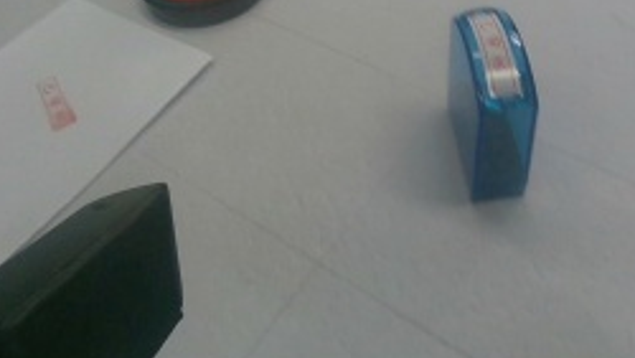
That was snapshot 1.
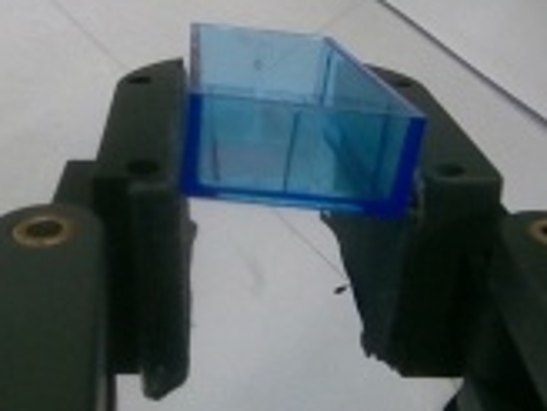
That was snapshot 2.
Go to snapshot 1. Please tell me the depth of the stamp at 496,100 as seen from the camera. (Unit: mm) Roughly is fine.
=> The stamp at 496,100 sits 169 mm from the camera.
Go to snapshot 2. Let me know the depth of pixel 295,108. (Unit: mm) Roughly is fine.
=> Relative to the camera, pixel 295,108 sits at a depth of 93 mm.
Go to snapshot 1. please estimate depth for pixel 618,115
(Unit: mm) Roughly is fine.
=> Pixel 618,115 is at a depth of 216 mm.
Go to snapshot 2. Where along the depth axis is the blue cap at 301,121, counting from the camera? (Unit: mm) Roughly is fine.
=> The blue cap at 301,121 lies at roughly 93 mm from the camera.
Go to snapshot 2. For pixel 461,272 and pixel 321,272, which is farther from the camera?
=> Between pixel 461,272 and pixel 321,272, the one lying at greater depth is pixel 321,272.
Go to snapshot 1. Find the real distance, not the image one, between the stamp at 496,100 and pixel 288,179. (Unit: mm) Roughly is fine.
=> The distance of the stamp at 496,100 from pixel 288,179 is about 95 mm.
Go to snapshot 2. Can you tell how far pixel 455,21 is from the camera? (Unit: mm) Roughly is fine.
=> The distance from the camera to pixel 455,21 comes out to 269 mm.
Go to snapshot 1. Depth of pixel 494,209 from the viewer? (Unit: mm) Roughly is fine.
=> Pixel 494,209 has a depth from the camera of 205 mm.
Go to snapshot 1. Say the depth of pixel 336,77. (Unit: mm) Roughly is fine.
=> Looking through the camera, pixel 336,77 is about 256 mm away.
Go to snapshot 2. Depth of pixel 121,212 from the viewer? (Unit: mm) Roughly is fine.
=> The depth at pixel 121,212 is 86 mm.
